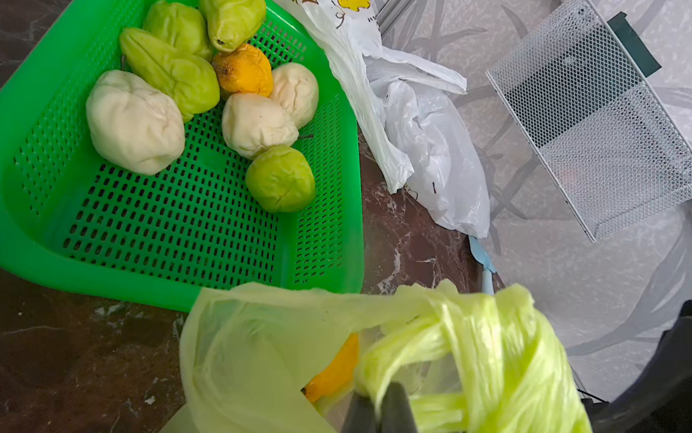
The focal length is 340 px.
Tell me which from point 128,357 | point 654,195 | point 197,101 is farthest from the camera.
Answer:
point 654,195

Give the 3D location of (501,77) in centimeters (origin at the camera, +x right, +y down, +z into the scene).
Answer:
(27.9, -23.2, 57.6)

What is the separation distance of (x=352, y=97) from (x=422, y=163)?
164 millimetres

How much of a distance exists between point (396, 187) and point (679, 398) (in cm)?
31.7

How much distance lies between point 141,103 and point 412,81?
474 mm

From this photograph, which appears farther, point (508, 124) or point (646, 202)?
point (508, 124)

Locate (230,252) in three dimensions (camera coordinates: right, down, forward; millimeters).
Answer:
(-114, 33, 357)

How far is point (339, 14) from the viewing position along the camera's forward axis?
409mm

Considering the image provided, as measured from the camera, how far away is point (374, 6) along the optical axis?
2.511 ft

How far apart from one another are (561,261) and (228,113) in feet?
2.277

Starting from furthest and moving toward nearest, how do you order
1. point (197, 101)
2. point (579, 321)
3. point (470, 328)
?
point (579, 321)
point (197, 101)
point (470, 328)

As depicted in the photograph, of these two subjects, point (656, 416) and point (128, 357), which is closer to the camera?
point (656, 416)

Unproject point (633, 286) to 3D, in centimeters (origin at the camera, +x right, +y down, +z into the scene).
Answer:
(56.7, 13.0, 62.0)

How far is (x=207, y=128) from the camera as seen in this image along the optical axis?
1.336 feet

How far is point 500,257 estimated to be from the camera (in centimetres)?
77.3

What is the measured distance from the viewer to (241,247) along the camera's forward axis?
36.7 centimetres

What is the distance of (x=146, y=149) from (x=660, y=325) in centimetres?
86.8

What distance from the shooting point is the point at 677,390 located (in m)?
0.131

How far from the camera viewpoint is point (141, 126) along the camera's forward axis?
291mm

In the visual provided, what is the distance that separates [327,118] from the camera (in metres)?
0.464

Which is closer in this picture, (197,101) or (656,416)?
(656,416)

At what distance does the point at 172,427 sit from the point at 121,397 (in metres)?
0.041

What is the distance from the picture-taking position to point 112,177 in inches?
12.69
